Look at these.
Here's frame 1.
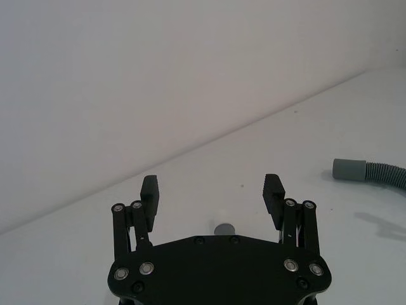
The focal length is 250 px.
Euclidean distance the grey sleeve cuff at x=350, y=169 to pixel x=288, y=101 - 327 mm.
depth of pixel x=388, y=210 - 324 mm.
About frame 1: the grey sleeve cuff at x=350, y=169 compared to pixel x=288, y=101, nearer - The grey sleeve cuff at x=350, y=169.
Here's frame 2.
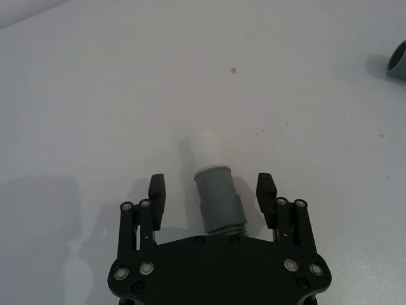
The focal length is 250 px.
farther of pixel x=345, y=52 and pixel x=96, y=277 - Pixel x=345, y=52.
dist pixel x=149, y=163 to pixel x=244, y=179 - 75 mm.
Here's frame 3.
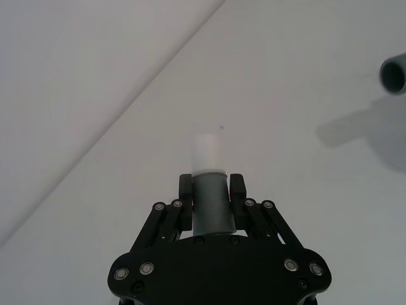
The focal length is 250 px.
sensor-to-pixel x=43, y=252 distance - 353 mm.
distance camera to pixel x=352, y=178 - 276 mm.
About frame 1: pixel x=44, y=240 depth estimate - 386 mm.
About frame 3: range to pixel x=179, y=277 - 100 mm.
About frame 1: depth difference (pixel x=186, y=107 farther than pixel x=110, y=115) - 79 mm.
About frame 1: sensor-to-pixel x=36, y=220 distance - 417 mm.
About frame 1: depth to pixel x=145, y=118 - 447 mm.
